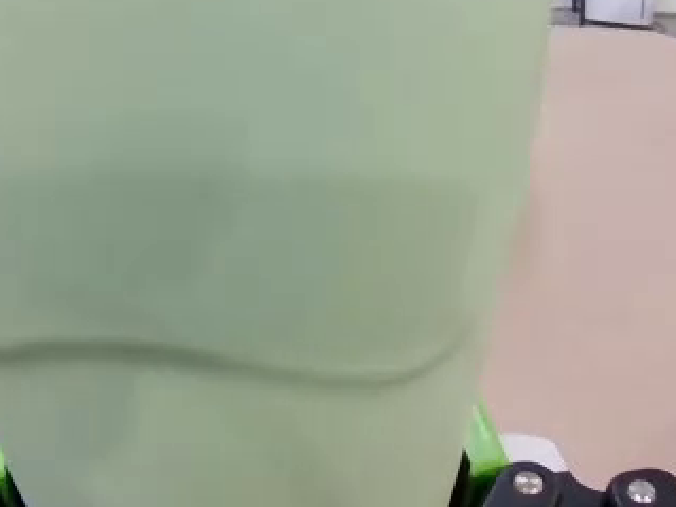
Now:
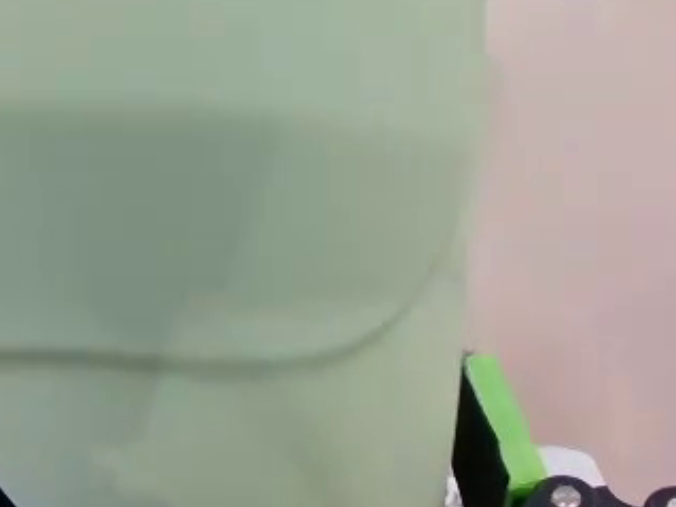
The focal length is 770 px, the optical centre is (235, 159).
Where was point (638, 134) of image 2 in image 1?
[664, 280]
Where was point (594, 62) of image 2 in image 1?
[627, 206]
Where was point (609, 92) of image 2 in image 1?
[639, 236]
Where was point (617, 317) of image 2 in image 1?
[636, 447]
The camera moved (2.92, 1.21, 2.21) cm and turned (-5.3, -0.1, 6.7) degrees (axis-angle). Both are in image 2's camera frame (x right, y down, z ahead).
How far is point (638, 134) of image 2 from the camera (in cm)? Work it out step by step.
Match in image 1: (664, 280)
Lens distortion: too large to triangulate
Estimated depth ≈ 26.2 cm
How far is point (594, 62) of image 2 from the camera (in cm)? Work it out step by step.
Match in image 1: (627, 206)
Lens distortion: too large to triangulate
Estimated depth ≈ 31.5 cm
